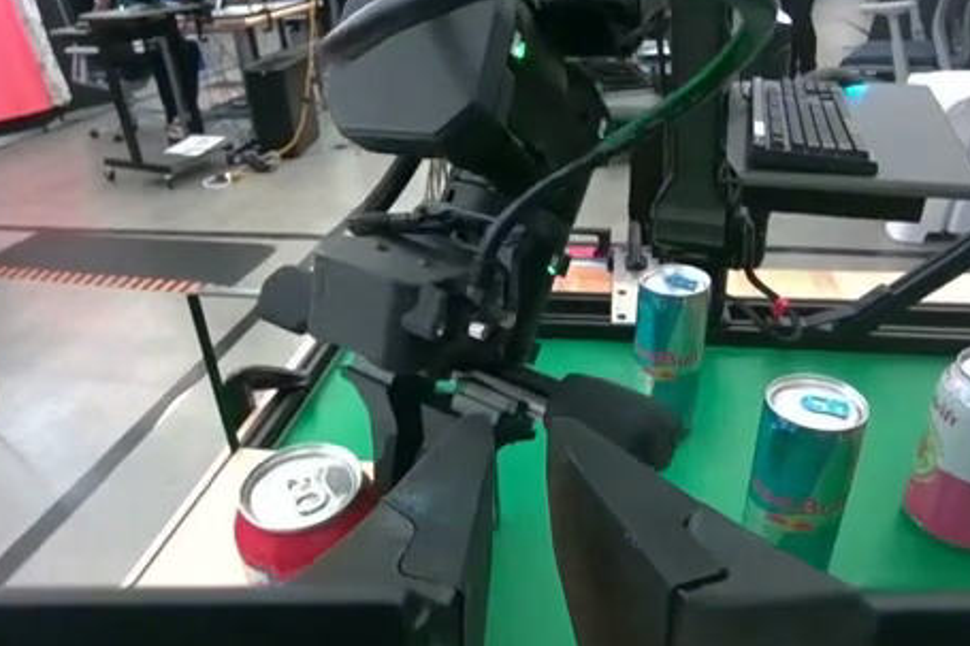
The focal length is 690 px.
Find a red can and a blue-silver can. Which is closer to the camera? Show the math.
Red can: pixel (310, 497), depth ≈ 29.6 cm
Blue-silver can: pixel (674, 284), depth ≈ 50.6 cm
Compare the depths: 29.6 < 50.6
Closer: red can
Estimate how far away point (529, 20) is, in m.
0.22
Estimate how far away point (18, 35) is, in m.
4.82
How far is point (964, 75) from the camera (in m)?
2.71
